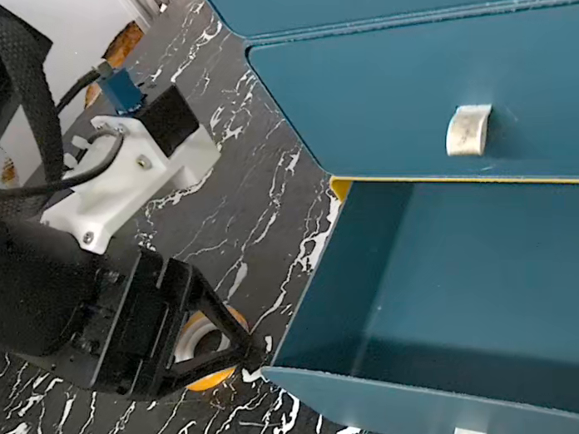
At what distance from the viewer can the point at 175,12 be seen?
0.756 meters

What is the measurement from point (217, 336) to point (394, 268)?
0.114m

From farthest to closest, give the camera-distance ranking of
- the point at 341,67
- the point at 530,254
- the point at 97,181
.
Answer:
the point at 97,181 > the point at 530,254 > the point at 341,67

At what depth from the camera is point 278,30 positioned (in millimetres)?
233

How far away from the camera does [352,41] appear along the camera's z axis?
0.714 ft

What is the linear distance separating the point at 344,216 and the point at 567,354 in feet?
0.434

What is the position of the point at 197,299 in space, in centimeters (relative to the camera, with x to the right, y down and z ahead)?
(-4.6, 4.4, 32.7)

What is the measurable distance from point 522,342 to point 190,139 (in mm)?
218

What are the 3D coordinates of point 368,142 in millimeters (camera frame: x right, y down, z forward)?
(37, -31, 257)

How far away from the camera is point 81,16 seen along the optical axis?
802mm

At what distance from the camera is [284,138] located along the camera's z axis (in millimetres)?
488

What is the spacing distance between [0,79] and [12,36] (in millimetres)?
16

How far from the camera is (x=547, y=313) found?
0.258 metres

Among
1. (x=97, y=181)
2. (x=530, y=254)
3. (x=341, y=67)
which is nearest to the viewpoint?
(x=341, y=67)

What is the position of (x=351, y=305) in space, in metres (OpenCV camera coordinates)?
(0.035, 0.045, 0.304)

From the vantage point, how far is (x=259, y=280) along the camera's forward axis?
15.67 inches

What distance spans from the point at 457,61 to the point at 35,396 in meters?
0.383

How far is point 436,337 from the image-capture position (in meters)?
0.289

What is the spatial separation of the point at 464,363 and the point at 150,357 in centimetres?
15.8

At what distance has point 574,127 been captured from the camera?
191 mm

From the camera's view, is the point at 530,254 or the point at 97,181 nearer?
the point at 530,254
